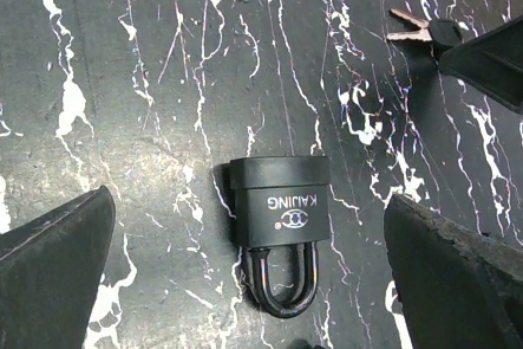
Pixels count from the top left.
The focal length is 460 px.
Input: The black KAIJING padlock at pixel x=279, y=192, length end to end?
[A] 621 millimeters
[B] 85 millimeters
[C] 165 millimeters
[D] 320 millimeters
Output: [B]
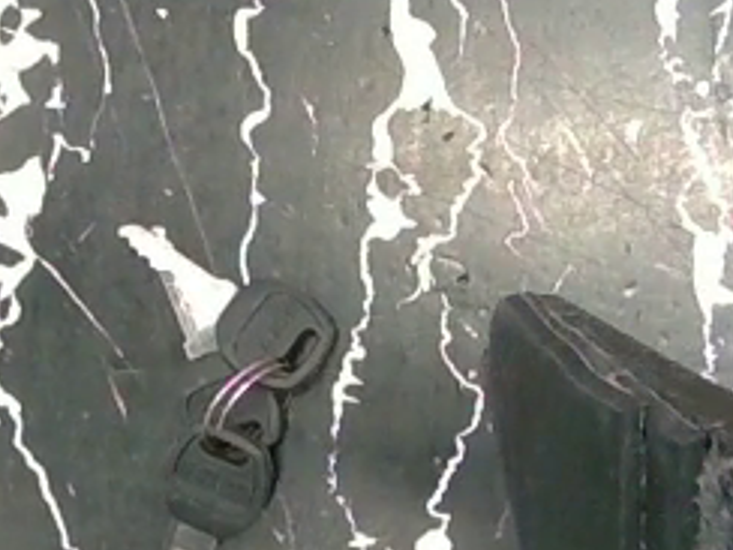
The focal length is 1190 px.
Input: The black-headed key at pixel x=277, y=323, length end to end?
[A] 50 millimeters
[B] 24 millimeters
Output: [B]
